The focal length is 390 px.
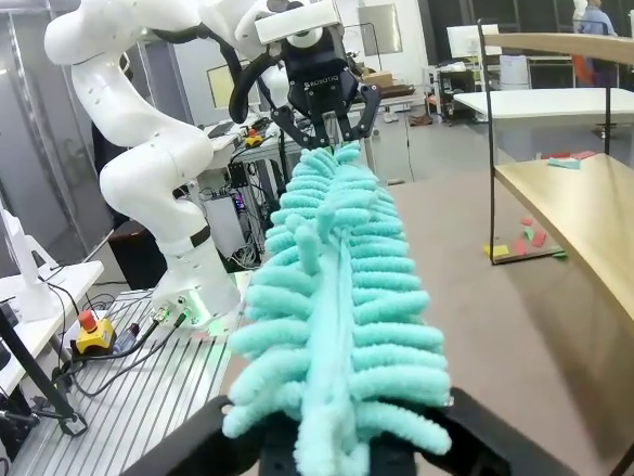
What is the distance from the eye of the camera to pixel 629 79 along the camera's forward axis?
11.416ft

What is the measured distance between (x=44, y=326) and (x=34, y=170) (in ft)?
9.259

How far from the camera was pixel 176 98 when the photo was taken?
17.459ft

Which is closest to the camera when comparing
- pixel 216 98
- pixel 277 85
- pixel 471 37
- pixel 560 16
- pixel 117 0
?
pixel 117 0

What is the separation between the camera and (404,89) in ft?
6.687

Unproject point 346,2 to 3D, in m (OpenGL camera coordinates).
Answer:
(0.434, 3.612, -5.239)

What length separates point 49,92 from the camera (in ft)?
9.302

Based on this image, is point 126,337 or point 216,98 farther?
point 216,98

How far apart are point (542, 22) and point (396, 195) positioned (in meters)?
7.421

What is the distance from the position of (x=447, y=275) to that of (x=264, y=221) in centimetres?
193.2

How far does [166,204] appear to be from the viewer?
2.284 feet

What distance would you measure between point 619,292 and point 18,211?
356.8cm

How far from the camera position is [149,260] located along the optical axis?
7.174ft

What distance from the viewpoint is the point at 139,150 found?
66.4 cm

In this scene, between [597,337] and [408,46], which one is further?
[408,46]

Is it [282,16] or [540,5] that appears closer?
[282,16]

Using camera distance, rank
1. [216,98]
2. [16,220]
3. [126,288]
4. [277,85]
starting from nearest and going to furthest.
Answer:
[16,220] → [277,85] → [126,288] → [216,98]

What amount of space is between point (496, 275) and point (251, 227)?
6.501 feet

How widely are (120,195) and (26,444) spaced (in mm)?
555

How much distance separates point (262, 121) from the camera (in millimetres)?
2666

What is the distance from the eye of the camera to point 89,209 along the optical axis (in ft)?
11.247

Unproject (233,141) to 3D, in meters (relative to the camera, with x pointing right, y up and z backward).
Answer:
(-0.506, 0.585, -2.284)

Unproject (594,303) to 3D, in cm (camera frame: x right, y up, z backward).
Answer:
(37.9, -8.8, -43.5)
